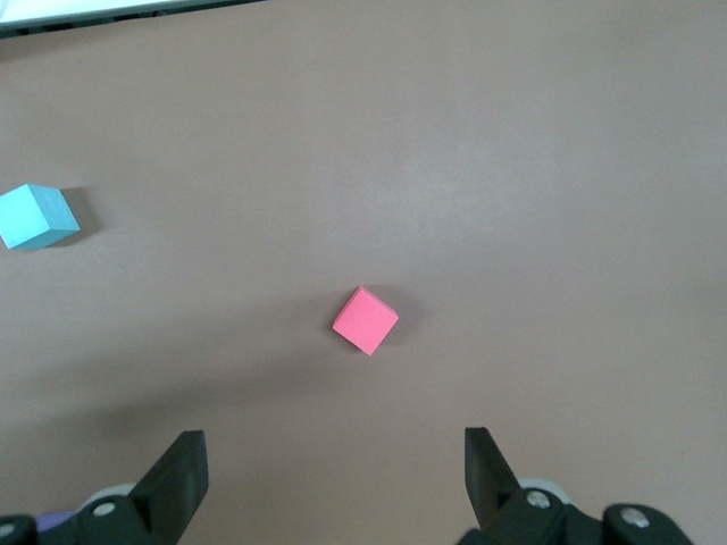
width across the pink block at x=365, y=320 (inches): 2.5
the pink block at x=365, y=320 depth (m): 0.542
